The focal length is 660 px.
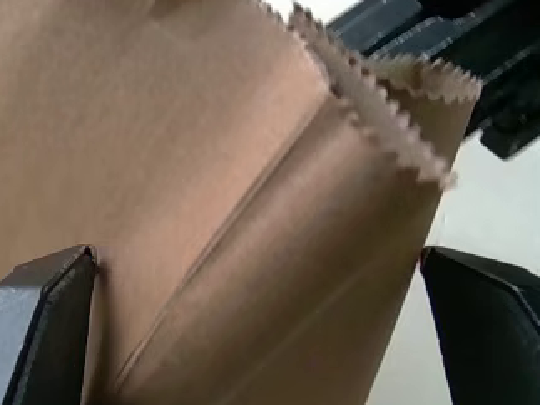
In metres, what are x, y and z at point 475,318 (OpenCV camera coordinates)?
(0.025, 0.015, 0.084)

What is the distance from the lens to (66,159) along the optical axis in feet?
0.33

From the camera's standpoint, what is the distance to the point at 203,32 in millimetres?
88

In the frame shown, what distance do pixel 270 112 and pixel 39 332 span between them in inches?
1.38

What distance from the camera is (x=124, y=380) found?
81mm

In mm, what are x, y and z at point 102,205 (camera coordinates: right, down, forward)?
(-25, 0, 97)

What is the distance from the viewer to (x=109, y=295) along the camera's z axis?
0.292ft

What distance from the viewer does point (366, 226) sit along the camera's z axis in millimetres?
74

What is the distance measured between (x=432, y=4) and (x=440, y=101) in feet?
0.17

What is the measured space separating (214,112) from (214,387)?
0.114 ft

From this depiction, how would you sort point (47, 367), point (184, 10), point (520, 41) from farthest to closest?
point (520, 41)
point (184, 10)
point (47, 367)

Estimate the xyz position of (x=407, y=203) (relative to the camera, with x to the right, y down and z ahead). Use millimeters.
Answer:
(15, 0, 75)

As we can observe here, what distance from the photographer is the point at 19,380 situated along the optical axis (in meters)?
0.06

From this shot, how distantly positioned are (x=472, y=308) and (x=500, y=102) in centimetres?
5.6

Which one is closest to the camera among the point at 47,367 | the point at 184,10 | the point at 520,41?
the point at 47,367

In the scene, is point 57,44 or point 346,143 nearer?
point 346,143

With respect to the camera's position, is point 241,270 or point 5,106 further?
point 5,106

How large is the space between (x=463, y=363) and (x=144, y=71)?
59mm

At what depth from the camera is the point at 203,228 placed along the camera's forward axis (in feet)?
0.26

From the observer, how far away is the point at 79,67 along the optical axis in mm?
101

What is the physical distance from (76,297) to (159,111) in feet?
0.09

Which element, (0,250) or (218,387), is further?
(0,250)

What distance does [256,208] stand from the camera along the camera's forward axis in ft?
0.24
